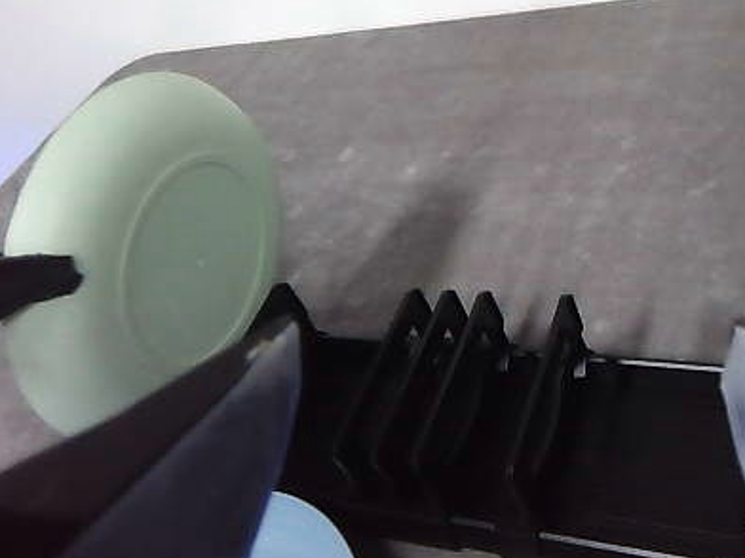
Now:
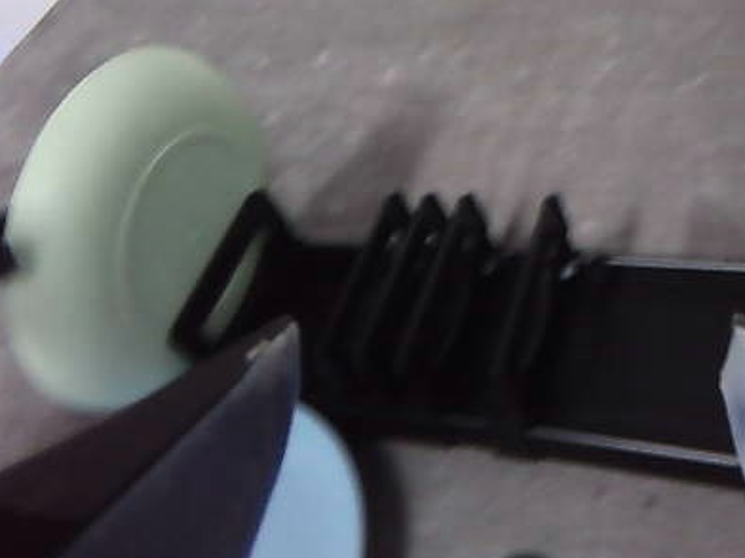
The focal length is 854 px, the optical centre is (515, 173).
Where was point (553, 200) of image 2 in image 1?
[569, 297]
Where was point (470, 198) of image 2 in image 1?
[488, 293]
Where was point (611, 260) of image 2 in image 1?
[623, 360]
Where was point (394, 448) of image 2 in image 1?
[402, 550]
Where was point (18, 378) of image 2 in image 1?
hidden
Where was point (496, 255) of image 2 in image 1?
[511, 351]
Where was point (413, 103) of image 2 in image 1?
[433, 199]
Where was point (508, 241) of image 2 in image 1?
[523, 338]
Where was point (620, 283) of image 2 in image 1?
[632, 386]
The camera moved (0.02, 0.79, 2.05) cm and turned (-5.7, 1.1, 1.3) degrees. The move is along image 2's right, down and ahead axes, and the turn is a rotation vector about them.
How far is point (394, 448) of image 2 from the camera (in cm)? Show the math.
In image 1: (402, 550)
Lens distortion: small
With the camera's turn undone = (402, 550) rotated by (5.7, -1.1, -1.3) degrees = (397, 456)
Shift in y = 456 - 448 = 8 px, too small to triangulate
Depth by eye ≈ 45.2 cm
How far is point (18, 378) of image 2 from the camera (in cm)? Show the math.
In image 1: hidden, so can't triangulate
Depth by eye ≈ 58.2 cm
